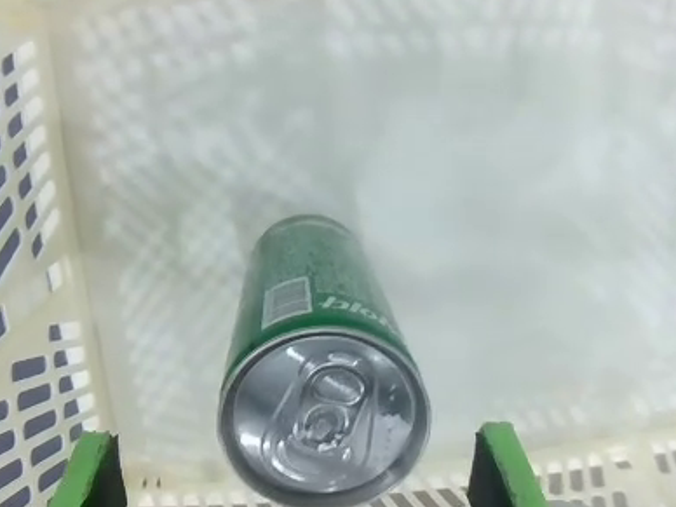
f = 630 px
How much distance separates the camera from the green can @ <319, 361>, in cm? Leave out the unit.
15
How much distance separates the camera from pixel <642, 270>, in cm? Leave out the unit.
28
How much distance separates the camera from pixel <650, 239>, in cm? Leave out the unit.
28
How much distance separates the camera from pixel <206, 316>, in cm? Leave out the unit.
27
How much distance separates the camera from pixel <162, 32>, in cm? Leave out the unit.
24
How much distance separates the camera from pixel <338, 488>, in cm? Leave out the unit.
15
